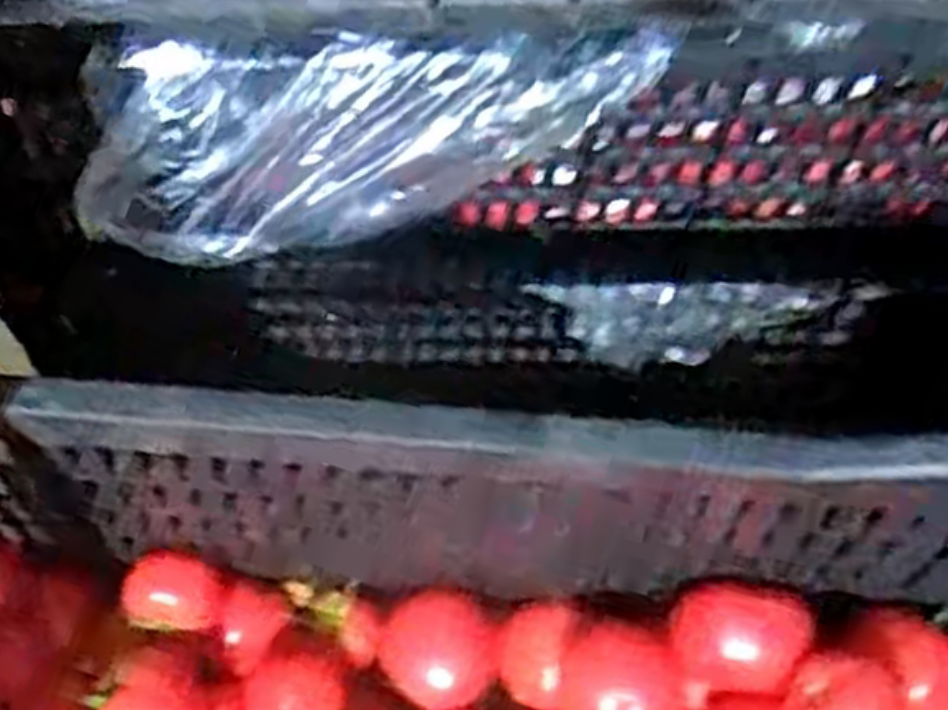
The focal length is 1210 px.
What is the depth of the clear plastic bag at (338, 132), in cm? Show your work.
Endpoints: (85, 90), (664, 78)
Actual size: about 26.2 cm
Size in the image = sqrt((664 - 85)^2 + (90 - 78)^2) = 579 px
Distance from the camera = focal length * actual size / size in the image = 1210 * 26.2 / 579 = 54.8 cm
